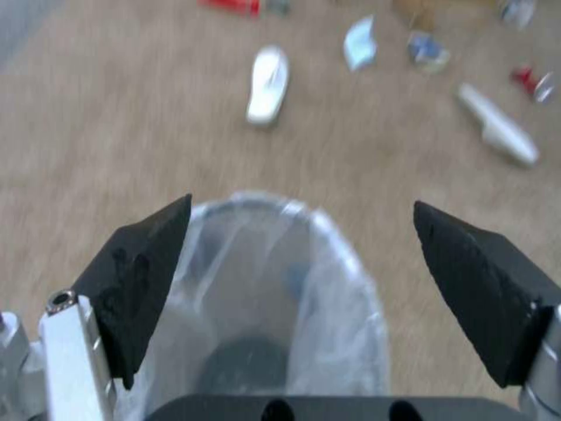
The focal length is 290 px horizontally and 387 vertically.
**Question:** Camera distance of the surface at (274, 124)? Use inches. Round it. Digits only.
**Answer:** 30

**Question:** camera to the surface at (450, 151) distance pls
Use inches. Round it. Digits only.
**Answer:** 29

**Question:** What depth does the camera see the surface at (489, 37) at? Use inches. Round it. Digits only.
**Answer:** 40

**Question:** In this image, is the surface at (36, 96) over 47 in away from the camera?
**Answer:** no

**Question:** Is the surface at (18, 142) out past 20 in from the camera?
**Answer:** yes

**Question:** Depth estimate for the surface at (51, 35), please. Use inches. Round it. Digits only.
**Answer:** 34

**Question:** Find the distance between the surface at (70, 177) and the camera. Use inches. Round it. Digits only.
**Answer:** 25

